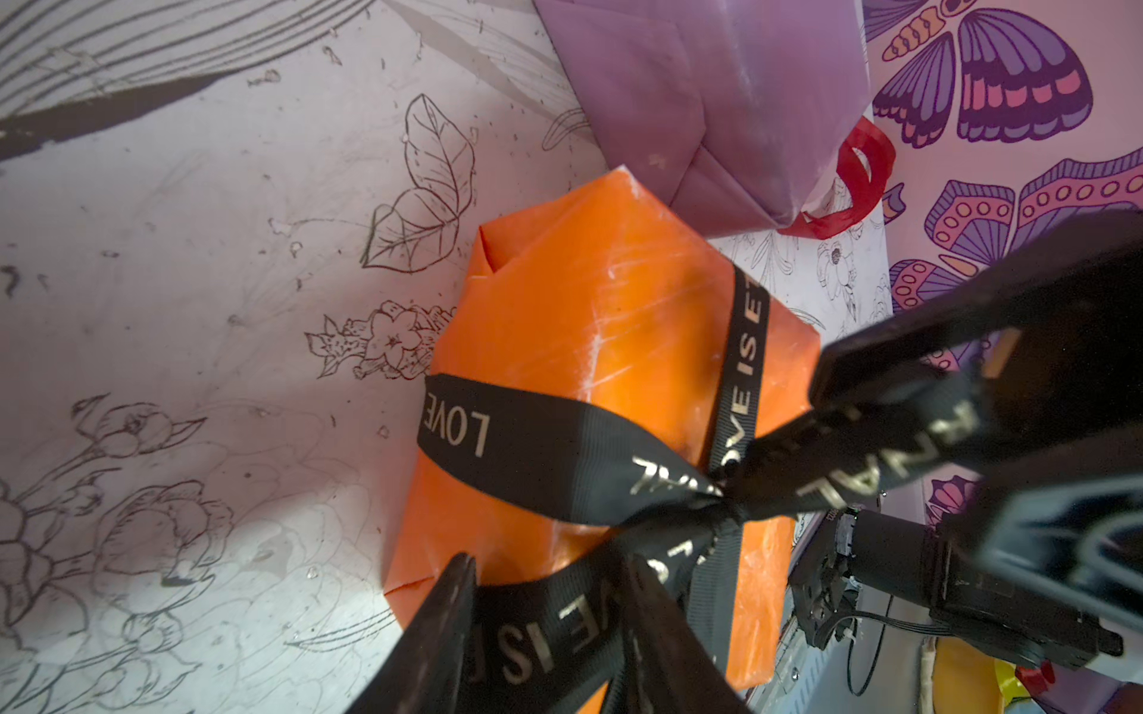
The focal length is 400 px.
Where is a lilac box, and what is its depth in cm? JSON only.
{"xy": [711, 91], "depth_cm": 15.3}
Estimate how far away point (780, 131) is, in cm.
15.9
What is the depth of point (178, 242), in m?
0.11
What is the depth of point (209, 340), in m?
0.12
